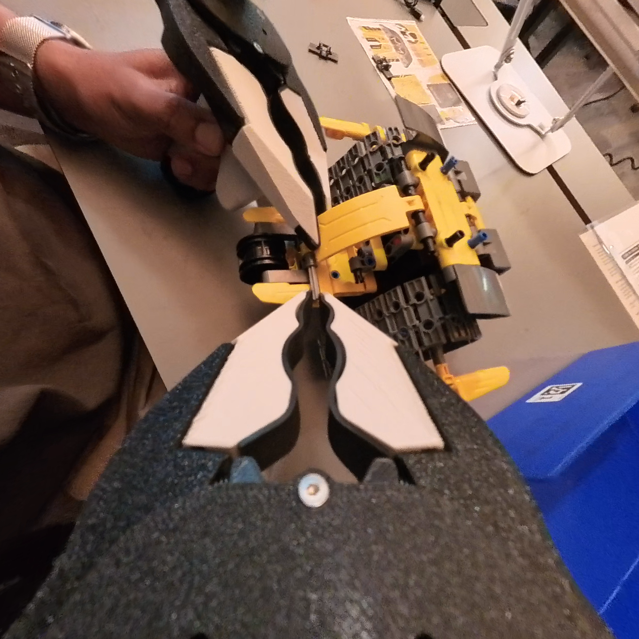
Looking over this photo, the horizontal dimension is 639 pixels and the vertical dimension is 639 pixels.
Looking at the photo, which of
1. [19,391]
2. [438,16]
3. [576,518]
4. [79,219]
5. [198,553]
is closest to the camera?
[198,553]

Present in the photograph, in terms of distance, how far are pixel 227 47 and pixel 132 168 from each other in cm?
14.1

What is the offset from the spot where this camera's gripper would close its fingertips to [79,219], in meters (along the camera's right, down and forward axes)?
(-0.189, -0.064, 0.058)

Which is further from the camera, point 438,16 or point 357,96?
point 438,16

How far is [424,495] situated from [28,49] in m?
0.310

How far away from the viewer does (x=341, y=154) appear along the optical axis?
29.8 cm

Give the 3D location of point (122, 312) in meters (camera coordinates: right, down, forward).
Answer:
(-0.167, -0.006, 0.227)

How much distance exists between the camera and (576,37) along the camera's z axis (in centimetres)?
245.1

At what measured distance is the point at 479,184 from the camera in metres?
0.355

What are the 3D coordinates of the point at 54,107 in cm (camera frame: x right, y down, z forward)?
(-18.7, -14.9, 18.8)

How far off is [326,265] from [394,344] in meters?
0.081

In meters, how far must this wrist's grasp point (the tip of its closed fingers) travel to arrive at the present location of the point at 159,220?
0.162

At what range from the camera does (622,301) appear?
37.7 centimetres

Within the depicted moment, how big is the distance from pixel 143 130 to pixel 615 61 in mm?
452

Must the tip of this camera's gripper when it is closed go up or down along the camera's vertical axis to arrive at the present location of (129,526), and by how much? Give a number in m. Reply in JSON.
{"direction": "down", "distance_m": 0.053}

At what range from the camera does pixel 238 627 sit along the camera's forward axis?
0.037 metres

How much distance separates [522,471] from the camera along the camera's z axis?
0.506ft

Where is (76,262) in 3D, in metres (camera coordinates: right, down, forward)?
(-0.180, -0.042, 0.198)

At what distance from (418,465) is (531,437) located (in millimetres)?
188

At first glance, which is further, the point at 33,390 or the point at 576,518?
the point at 576,518

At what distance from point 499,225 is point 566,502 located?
0.310m

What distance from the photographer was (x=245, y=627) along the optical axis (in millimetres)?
37

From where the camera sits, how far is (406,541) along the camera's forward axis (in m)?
0.045

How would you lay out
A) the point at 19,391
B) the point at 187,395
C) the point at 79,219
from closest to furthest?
the point at 187,395, the point at 19,391, the point at 79,219

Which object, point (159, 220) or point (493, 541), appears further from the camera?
point (159, 220)

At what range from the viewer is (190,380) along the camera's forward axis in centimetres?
8.1

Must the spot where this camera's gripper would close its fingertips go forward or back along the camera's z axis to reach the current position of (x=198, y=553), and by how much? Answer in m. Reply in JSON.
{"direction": "back", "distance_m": 0.109}
